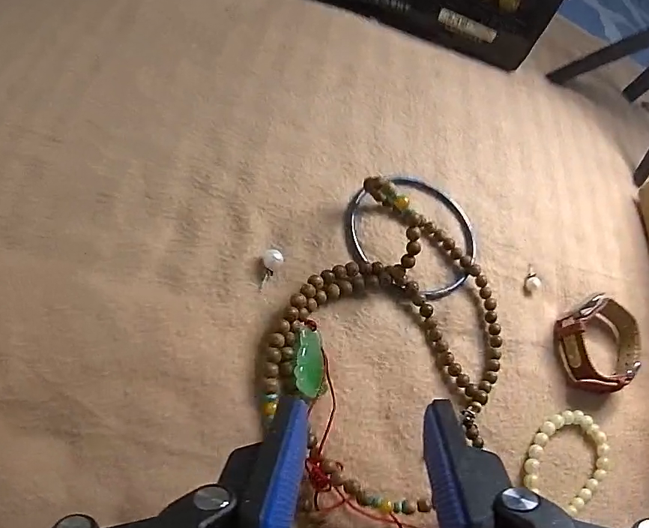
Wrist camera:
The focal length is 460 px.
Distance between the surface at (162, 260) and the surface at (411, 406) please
About 12.9 centimeters

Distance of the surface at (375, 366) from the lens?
About 20.4 centimeters

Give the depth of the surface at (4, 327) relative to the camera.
About 16.5 centimeters

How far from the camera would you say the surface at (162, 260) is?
About 19.8 centimeters

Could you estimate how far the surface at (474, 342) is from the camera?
About 22.2 centimeters

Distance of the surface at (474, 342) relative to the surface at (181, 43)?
About 24.2 centimeters

